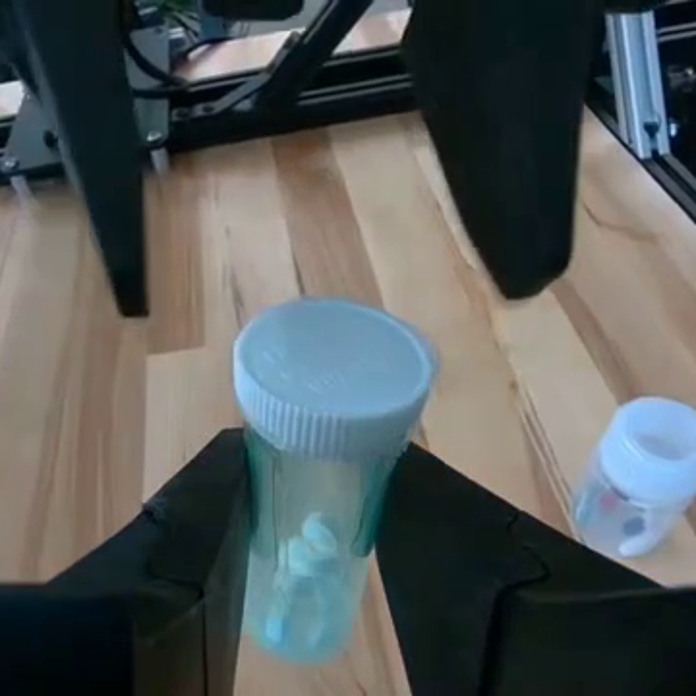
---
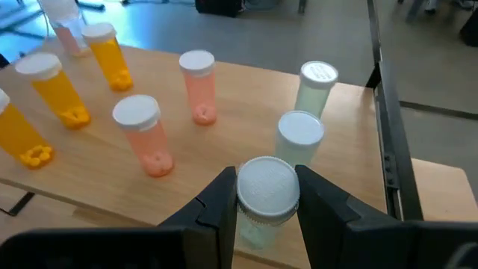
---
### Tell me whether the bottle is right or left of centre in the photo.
left

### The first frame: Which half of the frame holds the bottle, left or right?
right

